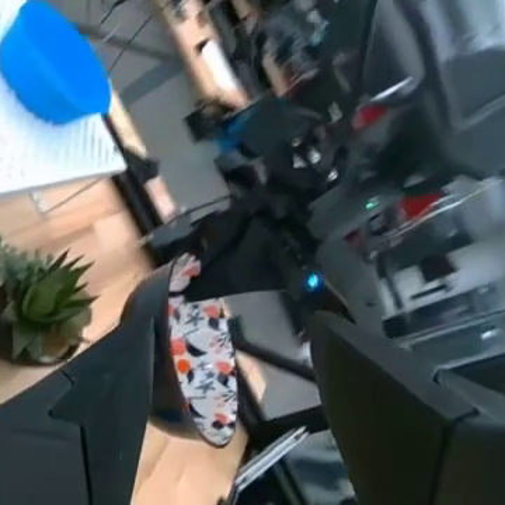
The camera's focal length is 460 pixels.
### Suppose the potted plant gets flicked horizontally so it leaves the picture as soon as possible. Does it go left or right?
Left

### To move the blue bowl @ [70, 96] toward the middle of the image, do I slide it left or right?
Right

